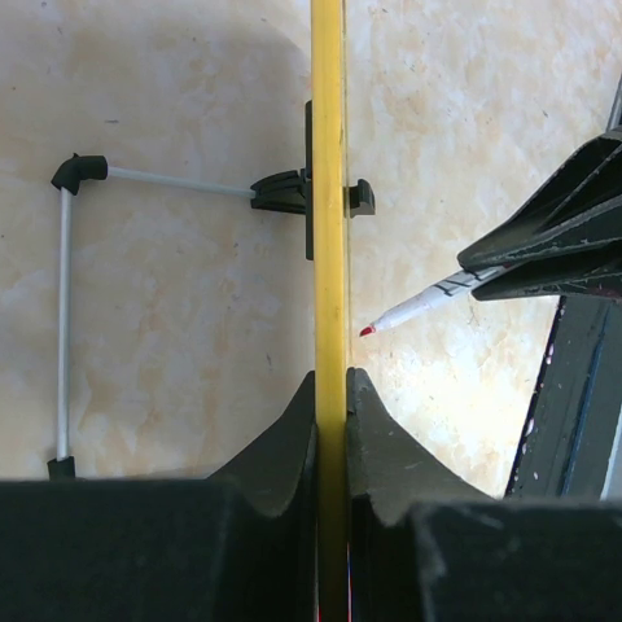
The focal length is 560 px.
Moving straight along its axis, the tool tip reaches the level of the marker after 8.8 cm.
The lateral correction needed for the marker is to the right.
